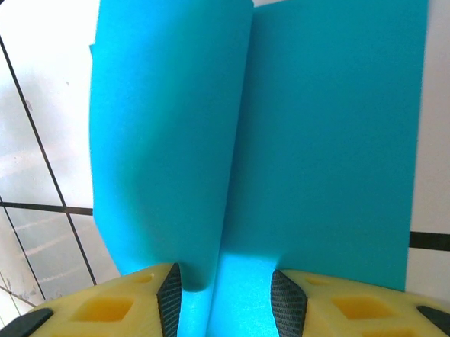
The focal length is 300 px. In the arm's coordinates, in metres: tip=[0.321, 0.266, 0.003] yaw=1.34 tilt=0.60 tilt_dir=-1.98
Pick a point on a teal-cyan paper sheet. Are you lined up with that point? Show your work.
Teal-cyan paper sheet: at (321, 69)
Spot straight below the gripper: (233, 276)
Offset right in the picture ≈ 0.022 m
Offset up in the picture ≈ 0.062 m
Picture right, in the arm's axes = (cos(yaw), sin(yaw)) = (cos(1.34), sin(1.34)) = (0.229, 0.973)
Picture up, in the arm's axes = (-sin(yaw), cos(yaw)) = (-0.973, 0.229)
Move = offset right × picture right + offset up × picture up = 0.022 × (0.229, 0.973) + 0.062 × (-0.973, 0.229) = (-0.055, 0.036) m
Target = tip + move = (0.321, 0.266) + (-0.055, 0.036) = (0.266, 0.302) m
Distance to move = √((-0.055)² + 0.036²) = 0.066 m
Lined up (within 0.02 m)? 0.066 ≥ 0.02, so no
